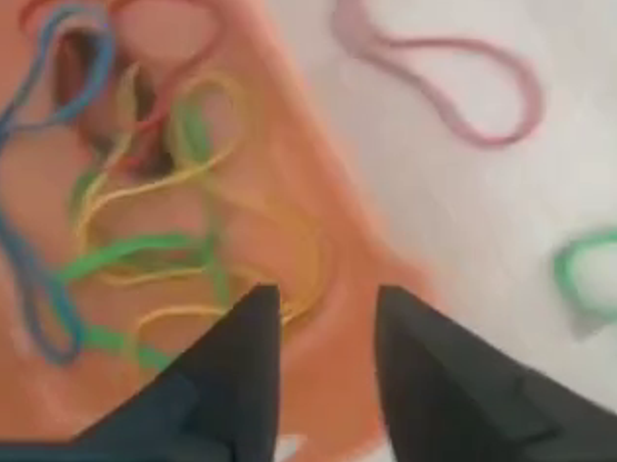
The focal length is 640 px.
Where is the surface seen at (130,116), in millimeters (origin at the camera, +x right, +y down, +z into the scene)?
(-58, -37, 201)

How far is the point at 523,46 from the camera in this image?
226mm

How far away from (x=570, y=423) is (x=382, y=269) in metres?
0.157

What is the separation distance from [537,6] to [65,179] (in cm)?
17.6

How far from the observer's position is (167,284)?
0.218 m

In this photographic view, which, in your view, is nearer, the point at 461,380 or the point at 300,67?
the point at 461,380

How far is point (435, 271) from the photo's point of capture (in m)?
0.225

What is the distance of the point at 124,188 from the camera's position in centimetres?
20.3

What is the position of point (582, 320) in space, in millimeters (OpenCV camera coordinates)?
(94, 31, 227)

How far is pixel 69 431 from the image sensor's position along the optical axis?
214mm

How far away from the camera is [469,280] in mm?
226

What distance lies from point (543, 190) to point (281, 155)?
9.2cm

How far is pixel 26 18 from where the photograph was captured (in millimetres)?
217

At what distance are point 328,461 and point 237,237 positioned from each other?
91 mm

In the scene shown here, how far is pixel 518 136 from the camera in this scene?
226 millimetres

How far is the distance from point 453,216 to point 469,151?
0.076 feet

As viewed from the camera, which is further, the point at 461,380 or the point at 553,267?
the point at 553,267

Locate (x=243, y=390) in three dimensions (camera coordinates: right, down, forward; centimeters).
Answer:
(-0.7, 1.8, 7.2)

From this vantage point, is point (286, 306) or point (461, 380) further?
point (286, 306)

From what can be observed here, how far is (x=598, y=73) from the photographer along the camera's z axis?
0.745ft

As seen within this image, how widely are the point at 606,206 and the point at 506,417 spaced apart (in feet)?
0.596
